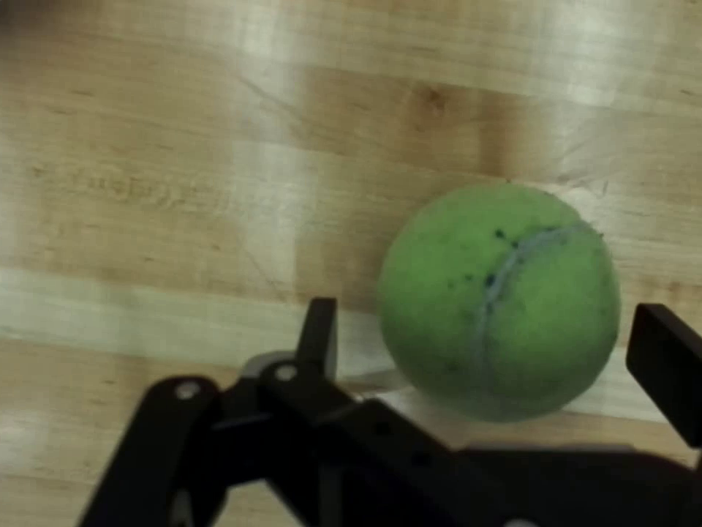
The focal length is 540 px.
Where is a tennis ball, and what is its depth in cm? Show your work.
Location: (500, 286)
Endpoints: (379, 315), (618, 289)
Apparent size = √((618 − 379)² + (315 − 289)²) = 240 px
True size ≈ 6.3 cm
Depth = focal length × true size / apparent size = 540 × 6.3 / 240 = 14.2 cm
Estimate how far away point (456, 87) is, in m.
0.171
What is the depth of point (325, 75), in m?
0.170
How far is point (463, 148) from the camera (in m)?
0.175
